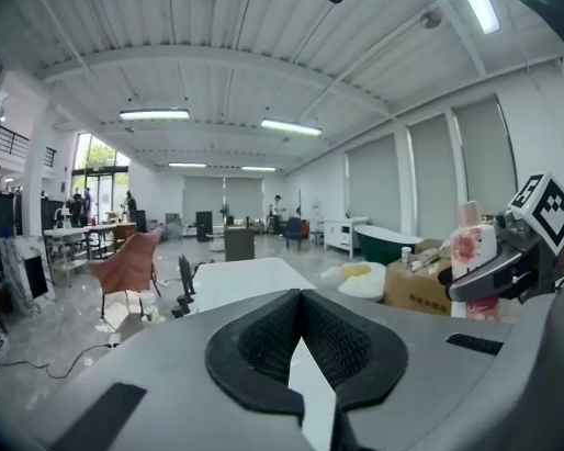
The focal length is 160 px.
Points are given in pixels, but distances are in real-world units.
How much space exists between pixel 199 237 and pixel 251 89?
4.693 m

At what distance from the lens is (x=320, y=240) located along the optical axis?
467.6 cm

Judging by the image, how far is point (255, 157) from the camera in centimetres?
504.2

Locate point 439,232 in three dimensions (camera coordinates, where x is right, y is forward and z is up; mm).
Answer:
(2608, 2101, -175)

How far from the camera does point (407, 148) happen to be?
2335mm

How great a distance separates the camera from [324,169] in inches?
178.70

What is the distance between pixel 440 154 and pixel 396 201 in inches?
46.79

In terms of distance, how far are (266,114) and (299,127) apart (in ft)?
2.396

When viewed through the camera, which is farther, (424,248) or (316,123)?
(316,123)

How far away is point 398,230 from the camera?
9.184 feet

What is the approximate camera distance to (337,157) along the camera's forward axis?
158.68 inches

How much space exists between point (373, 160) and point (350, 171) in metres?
0.706

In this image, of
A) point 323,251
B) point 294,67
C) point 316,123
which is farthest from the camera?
point 323,251

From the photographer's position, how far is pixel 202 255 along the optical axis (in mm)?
3712

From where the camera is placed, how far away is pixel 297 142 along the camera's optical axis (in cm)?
389.7

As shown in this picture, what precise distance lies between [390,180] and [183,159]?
553.9cm

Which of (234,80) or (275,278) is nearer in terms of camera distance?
(275,278)

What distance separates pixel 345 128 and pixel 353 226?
90.20 inches

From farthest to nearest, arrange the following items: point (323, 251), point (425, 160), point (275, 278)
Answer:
point (323, 251), point (425, 160), point (275, 278)

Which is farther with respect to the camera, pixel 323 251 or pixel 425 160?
pixel 323 251

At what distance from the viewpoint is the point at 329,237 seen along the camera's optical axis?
13.065 ft

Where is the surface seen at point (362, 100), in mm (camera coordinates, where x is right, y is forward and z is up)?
(1251, 2004, 1962)

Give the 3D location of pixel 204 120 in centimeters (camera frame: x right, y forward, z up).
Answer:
(-162.1, 285.5, 210.3)
